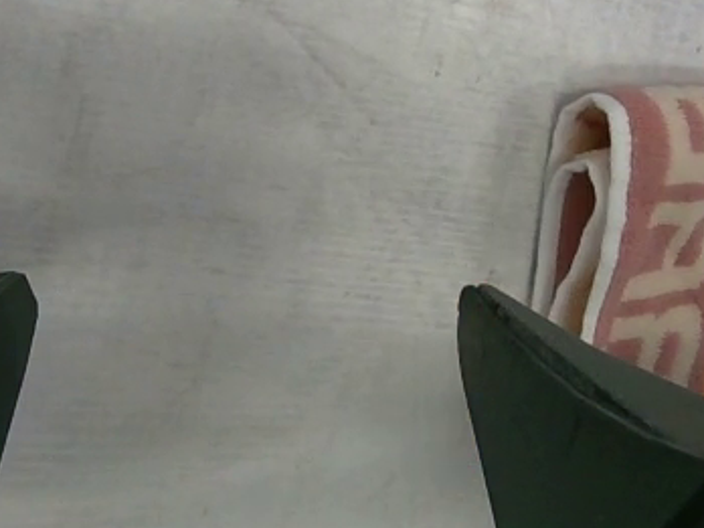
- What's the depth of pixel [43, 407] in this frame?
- About 21cm.
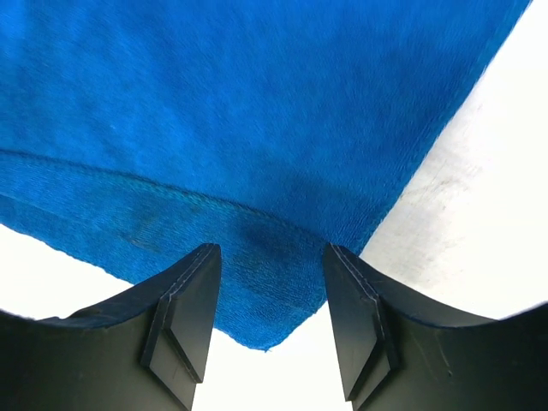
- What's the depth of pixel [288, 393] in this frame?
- About 22cm.
